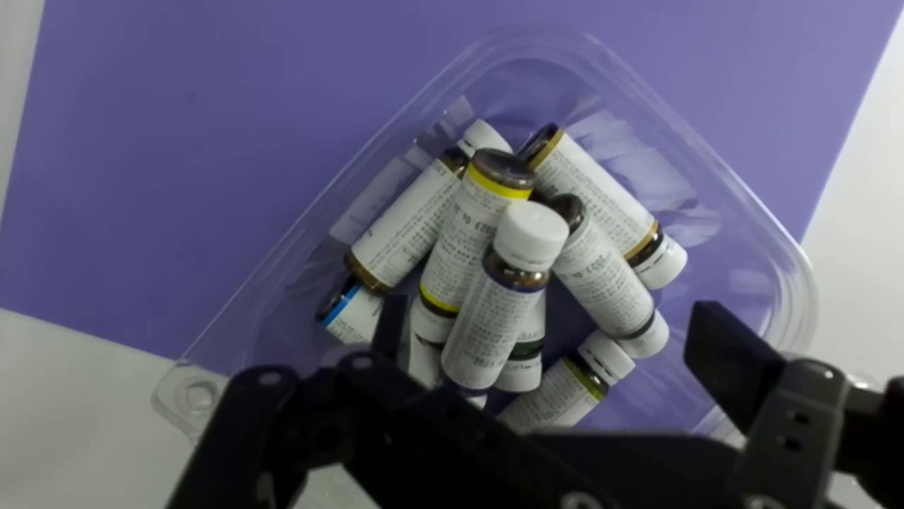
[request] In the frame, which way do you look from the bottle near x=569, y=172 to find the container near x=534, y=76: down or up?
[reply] up
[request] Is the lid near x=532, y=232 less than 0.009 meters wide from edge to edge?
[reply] no
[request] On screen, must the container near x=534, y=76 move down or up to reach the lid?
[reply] down
